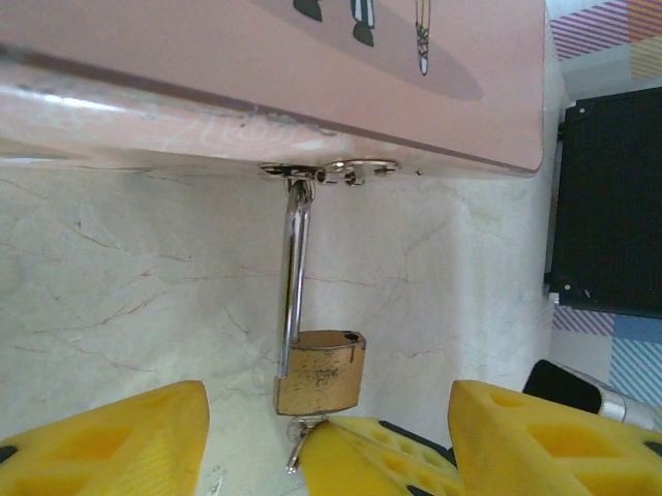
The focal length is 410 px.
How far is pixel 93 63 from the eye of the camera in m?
0.039

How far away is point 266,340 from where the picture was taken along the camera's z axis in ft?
0.565

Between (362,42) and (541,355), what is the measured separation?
62.3 cm

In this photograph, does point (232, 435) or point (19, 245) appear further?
point (232, 435)

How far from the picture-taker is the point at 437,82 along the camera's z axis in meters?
0.095

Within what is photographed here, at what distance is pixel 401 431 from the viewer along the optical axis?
0.172m

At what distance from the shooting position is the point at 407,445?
16.1cm

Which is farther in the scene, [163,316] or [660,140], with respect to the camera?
[660,140]

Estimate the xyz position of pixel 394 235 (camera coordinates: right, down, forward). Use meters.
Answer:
(0.043, -0.009, 0.250)

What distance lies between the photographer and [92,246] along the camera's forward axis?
0.387ft

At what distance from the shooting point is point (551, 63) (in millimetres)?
555

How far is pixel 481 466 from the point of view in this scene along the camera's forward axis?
77mm

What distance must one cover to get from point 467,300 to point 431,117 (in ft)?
0.925

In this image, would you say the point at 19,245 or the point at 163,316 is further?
the point at 163,316

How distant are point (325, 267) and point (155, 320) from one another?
0.088 m

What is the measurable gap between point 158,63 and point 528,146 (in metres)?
0.148

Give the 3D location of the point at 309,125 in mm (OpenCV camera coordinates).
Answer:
(-2, -19, 63)

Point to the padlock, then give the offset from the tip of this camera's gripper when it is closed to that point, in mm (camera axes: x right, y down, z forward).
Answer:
(321, 370), offset (-2, 4, 39)
